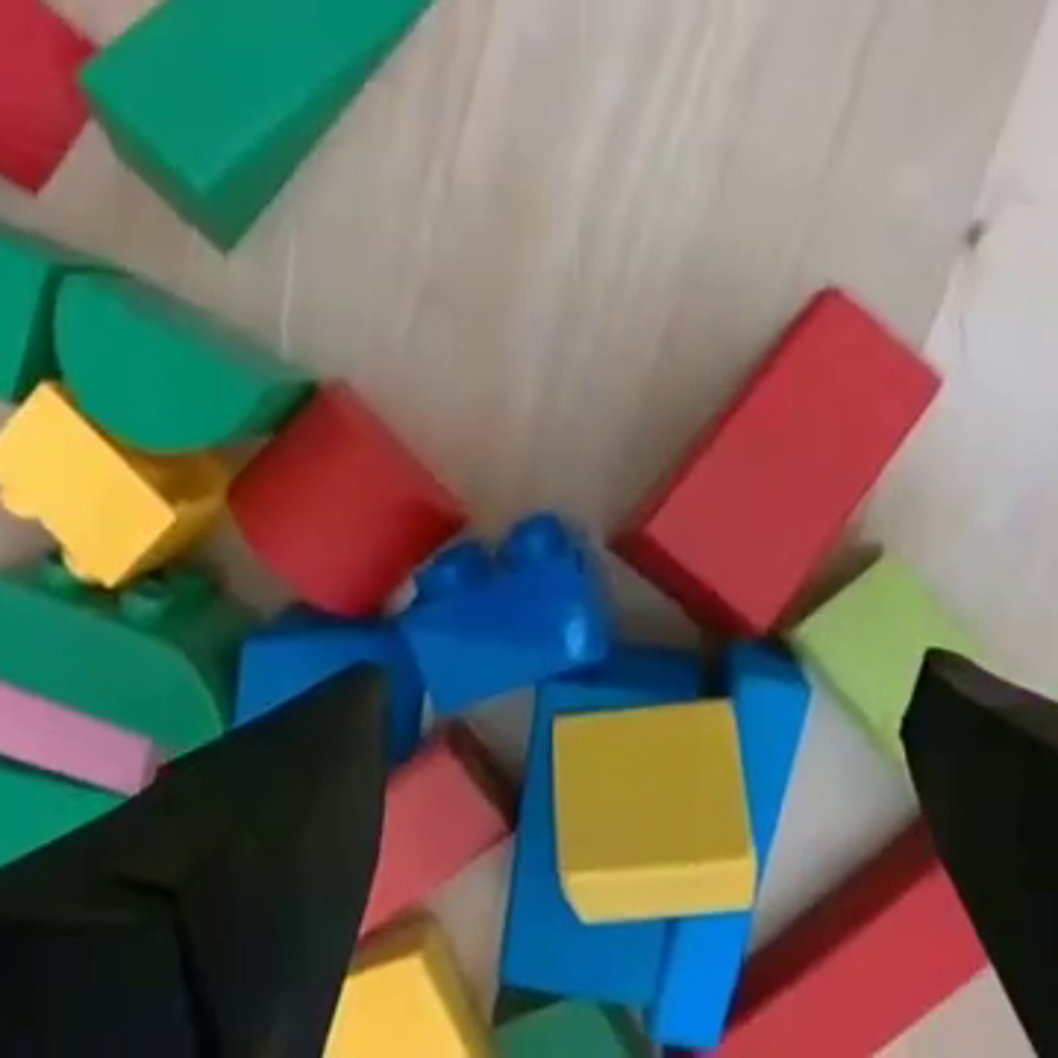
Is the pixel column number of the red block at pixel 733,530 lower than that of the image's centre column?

No.

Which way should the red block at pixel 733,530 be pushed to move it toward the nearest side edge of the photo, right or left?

Right.

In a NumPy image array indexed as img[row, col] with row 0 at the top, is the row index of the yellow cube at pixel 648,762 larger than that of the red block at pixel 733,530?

Yes.

